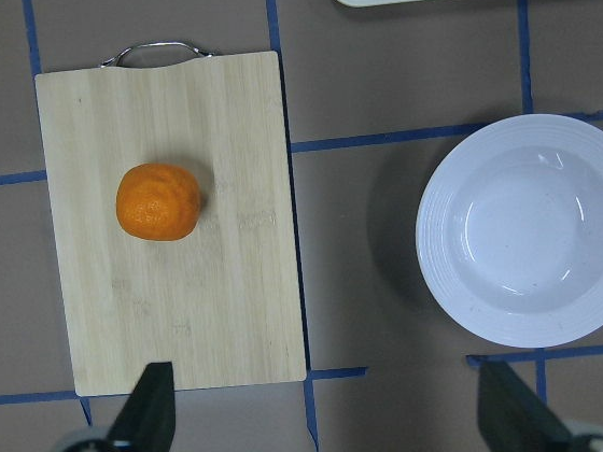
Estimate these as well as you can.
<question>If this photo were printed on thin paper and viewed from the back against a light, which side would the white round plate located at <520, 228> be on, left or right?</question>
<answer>left</answer>
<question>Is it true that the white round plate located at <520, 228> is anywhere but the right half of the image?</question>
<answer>no</answer>
